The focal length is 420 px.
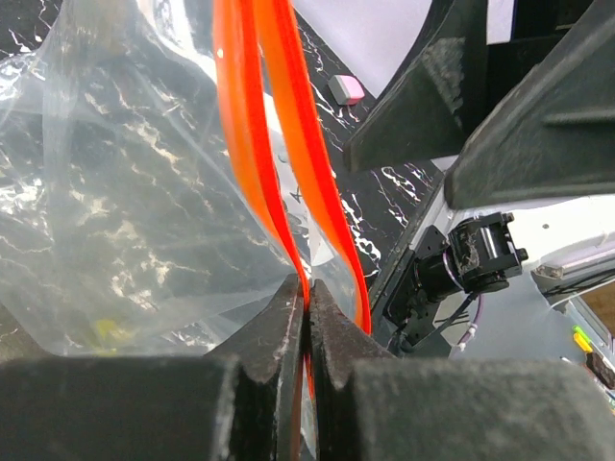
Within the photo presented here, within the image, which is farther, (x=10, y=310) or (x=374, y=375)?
(x=10, y=310)

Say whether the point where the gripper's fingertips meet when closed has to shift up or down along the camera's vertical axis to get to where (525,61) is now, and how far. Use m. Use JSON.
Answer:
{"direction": "up", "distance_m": 0.094}

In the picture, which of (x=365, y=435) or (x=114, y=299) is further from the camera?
(x=114, y=299)

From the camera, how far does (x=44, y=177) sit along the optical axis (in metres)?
0.36

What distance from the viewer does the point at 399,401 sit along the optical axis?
32mm

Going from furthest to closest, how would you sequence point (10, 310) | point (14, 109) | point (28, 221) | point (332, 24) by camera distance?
1. point (332, 24)
2. point (14, 109)
3. point (28, 221)
4. point (10, 310)

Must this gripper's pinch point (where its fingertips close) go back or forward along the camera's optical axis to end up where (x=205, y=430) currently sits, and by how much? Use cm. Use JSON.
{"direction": "back", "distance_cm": 11.5}

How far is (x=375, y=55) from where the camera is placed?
72.1 centimetres

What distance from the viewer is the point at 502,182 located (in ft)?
0.40

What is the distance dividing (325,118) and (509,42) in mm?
445

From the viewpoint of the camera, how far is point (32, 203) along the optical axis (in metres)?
0.35

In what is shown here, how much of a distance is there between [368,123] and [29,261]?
0.30m

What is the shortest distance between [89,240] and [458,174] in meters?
0.33

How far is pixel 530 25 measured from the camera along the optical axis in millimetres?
179

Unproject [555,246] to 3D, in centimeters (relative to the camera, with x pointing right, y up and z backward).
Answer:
(26.8, -1.7, -44.3)

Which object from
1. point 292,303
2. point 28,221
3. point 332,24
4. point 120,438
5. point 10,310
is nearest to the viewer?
point 120,438

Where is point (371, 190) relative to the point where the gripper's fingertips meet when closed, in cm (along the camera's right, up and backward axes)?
(9.4, 7.8, -45.7)

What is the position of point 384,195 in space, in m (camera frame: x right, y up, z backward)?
(0.116, 0.052, -0.620)

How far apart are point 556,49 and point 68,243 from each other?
35.9 centimetres

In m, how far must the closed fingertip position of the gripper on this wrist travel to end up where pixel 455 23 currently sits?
0.13

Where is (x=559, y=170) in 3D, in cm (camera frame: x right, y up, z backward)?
(8.0, 1.9, -13.0)

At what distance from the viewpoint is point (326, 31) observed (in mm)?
735

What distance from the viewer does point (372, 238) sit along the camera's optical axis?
0.56 m

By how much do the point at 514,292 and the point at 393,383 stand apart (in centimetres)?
77.4

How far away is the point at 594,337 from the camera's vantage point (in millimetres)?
809

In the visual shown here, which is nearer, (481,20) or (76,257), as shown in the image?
(481,20)

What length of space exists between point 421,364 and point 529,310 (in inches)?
31.16
